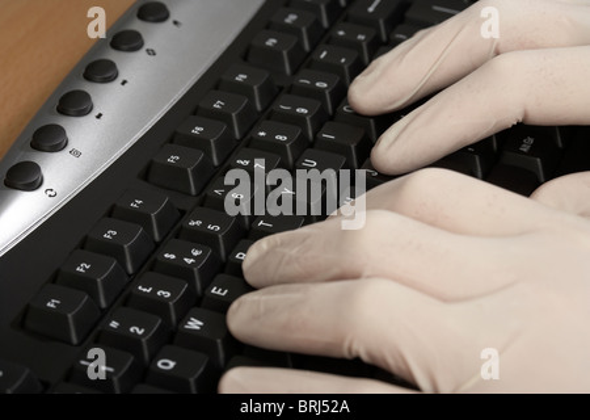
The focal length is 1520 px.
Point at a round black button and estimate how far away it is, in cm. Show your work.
Position in the image: (24, 176)
Edges: (4, 179), (42, 175)
Apparent size = √((42 − 4)² + (179 − 175)²) = 38 px
Actual size ≈ 1.0 cm
Distance = focal length × actual size / apparent size = 1520 × 1.0 / 38 = 40.0 cm
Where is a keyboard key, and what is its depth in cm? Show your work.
Position in the image: (62, 314)
Edges: (26, 310), (97, 319)
Apparent size = √((97 − 26)² + (319 − 310)²) = 72 px
Actual size ≈ 1.8 cm
Distance = focal length × actual size / apparent size = 1520 × 1.8 / 72 = 38.0 cm
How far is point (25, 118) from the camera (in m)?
0.440
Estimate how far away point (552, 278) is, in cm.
37.6
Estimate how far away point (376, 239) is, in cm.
37.3
